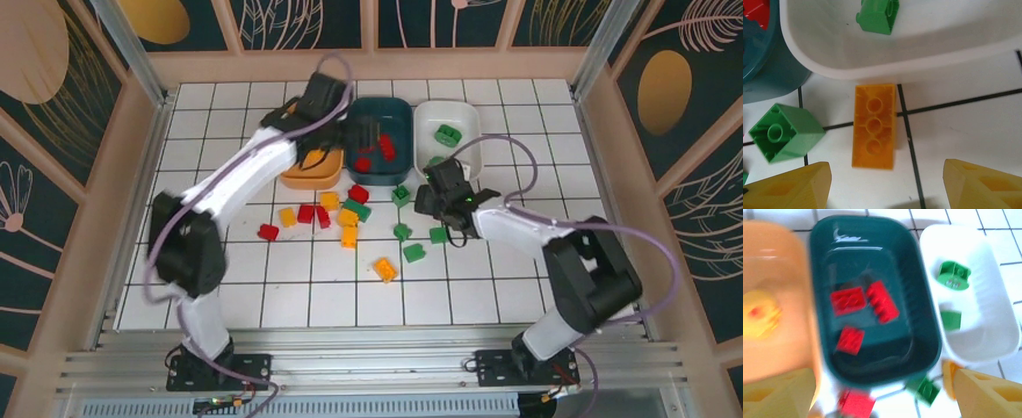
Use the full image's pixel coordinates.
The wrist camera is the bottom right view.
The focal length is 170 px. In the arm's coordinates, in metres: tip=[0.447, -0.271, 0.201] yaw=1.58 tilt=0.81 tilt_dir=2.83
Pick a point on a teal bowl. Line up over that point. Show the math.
Teal bowl: pixel (821, 274)
Going straight down, the gripper lands at: (845, 370)
Offset right in the picture ≈ -0.049 m
Offset up in the picture ≈ 0.146 m
Picture right, in the arm's axes = (cos(yaw), sin(yaw)) = (cos(1.58), sin(1.58)) = (-0.009, 1.000)
Picture up, in the arm's axes = (-sin(yaw), cos(yaw)) = (-1.000, -0.009)
Move = offset right · picture right + offset up · picture up = -0.049 · (-0.009, 1.000) + 0.146 · (-1.000, -0.009) = (-0.146, -0.050) m
New position = tip + move = (0.447, -0.271) + (-0.146, -0.050) = (0.301, -0.321) m
Length of the move = √((-0.146)² + (-0.050)²) = 0.154 m
Already lined up (within 0.02 m)? 0.154 ≥ 0.02, so no
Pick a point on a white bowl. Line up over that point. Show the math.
White bowl: pixel (1000, 296)
Going straight down, the gripper lands at: (845, 370)
Offset right in the picture ≈ 0.272 m
Offset up in the picture ≈ 0.132 m
Picture right, in the arm's axes = (cos(yaw), sin(yaw)) = (cos(1.58), sin(1.58)) = (-0.009, 1.000)
Picture up, in the arm's axes = (-sin(yaw), cos(yaw)) = (-1.000, -0.009)
Move = offset right · picture right + offset up · picture up = 0.272 · (-0.009, 1.000) + 0.132 · (-1.000, -0.009) = (-0.134, 0.271) m
New position = tip + move = (0.447, -0.271) + (-0.134, 0.271) = (0.313, 0.000) m
Length of the move = √((-0.134)² + 0.271²) = 0.302 m
Already lined up (within 0.02 m)? 0.302 ≥ 0.02, so no
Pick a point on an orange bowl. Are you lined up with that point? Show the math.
Orange bowl: pixel (786, 274)
Going straight down, the gripper lands at: (845, 370)
Offset right in the picture ≈ -0.100 m
Offset up in the picture ≈ 0.142 m
Picture right, in the arm's axes = (cos(yaw), sin(yaw)) = (cos(1.58), sin(1.58)) = (-0.009, 1.000)
Picture up, in the arm's axes = (-sin(yaw), cos(yaw)) = (-1.000, -0.009)
Move = offset right · picture right + offset up · picture up = -0.100 · (-0.009, 1.000) + 0.142 · (-1.000, -0.009) = (-0.141, -0.101) m
New position = tip + move = (0.447, -0.271) + (-0.141, -0.101) = (0.306, -0.372) m
Length of the move = √((-0.141)² + (-0.101)²) = 0.173 m
Lined up (within 0.02 m)? 0.173 ≥ 0.02, so no
